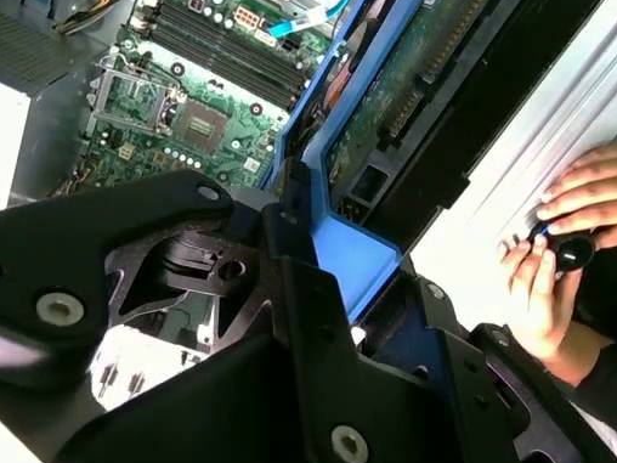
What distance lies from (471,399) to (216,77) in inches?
15.24

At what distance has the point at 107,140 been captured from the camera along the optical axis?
0.443 m

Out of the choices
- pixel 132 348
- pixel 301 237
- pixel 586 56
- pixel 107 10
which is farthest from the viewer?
pixel 132 348

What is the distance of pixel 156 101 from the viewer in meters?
0.423

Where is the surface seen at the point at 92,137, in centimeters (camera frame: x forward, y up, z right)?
(44.3, 8.6, -19.9)

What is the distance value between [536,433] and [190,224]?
3.40 inches

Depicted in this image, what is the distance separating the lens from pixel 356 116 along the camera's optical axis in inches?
6.07

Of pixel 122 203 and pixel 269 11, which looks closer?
pixel 122 203

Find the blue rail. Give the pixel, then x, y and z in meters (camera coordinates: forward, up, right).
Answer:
(339,241), at (0.126, -0.003, 0.008)

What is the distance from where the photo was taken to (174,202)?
0.099m

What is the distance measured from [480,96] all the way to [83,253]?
96 mm

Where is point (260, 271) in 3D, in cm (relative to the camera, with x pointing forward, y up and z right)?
(10.4, -0.9, -1.0)

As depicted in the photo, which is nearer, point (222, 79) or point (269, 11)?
point (269, 11)

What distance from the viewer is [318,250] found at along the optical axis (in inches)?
5.01

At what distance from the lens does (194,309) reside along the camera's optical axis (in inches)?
16.46

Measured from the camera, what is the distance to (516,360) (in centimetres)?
11.6

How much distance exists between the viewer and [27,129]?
11.86 inches

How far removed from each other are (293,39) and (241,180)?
0.139 meters
